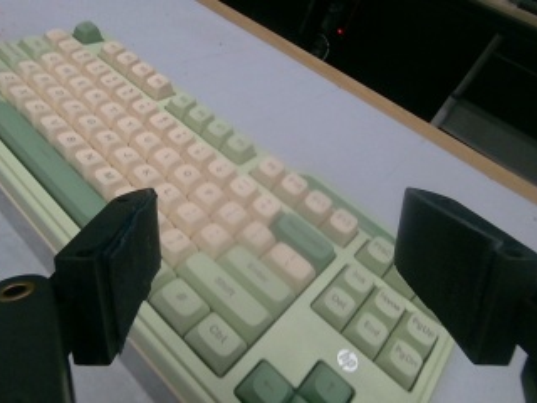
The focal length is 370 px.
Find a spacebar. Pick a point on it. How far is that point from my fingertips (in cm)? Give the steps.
Where the fingertips would meet: pixel (278, 222), depth ≈ 11.2 cm
Spacebar: pixel (72, 193), depth ≈ 19.0 cm
Ahead = object depth − fingertip depth = 19.0 − 11.2 = 7.8 cm
Right of the fingertips ≈ -10.1 cm
Down from the fingertips ≈ -1.0 cm
Distance = √(ahead² + right² + down²) = √(7.8² + (-10.1)² + (-1.0)²) = 12.8 cm
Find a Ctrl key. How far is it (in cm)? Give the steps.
Pixel: (218, 346)
Edge pixels: (198, 326), (233, 361)
Size in the image = √((233 − 198)² + (361 − 326)²) = 49 px
Physical size ≈ 2.1 cm
Distance = focal length × physical size ÷ size in the image = 370 × 2.1 ÷ 49 = 15.9 cm
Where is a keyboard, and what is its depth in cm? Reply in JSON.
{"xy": [282, 318], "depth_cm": 17.5}
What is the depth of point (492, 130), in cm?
143.4
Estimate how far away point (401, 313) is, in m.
0.183
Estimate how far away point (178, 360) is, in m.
0.153
